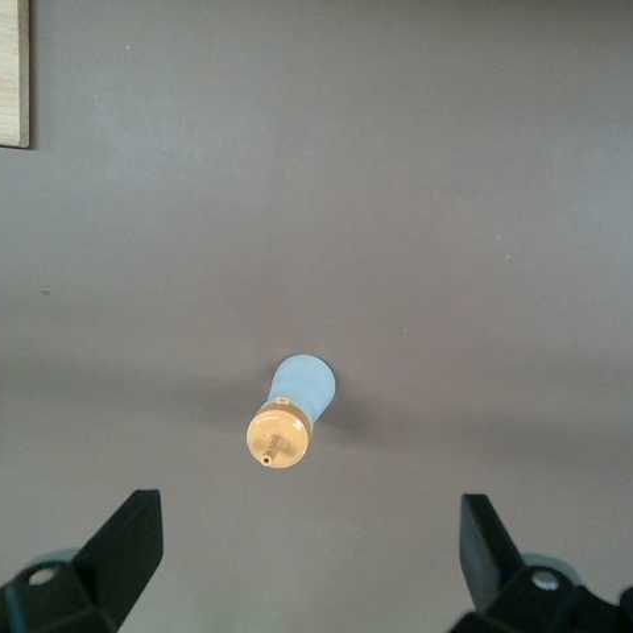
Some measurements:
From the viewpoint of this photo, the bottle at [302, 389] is four hundred eighty-eight millimetres away.
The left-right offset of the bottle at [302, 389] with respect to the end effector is thirty millimetres to the left.
